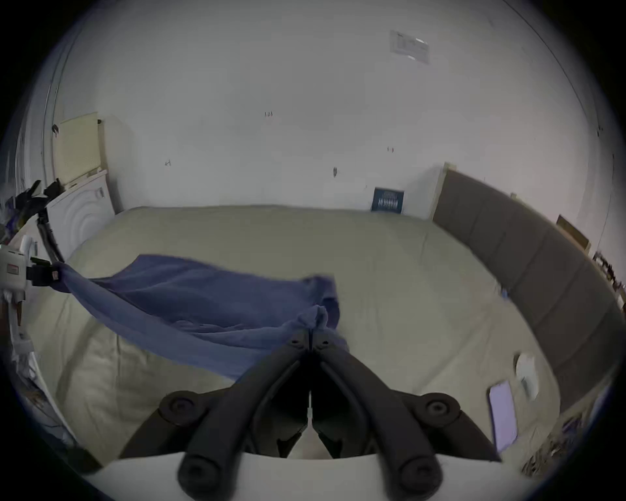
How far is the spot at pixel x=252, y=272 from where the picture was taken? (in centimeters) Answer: The camera is 47.6 cm from the spot at pixel x=252, y=272.
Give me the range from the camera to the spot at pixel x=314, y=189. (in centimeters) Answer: I'd estimate 91.9 cm.
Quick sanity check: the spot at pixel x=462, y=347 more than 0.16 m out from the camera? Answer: Yes
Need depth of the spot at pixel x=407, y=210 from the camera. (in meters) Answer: Maybe 0.961 m.
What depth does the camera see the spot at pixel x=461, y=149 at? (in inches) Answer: 28.7 in from the camera.
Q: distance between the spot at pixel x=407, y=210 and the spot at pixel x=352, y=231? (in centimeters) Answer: Roughly 48.2 cm.
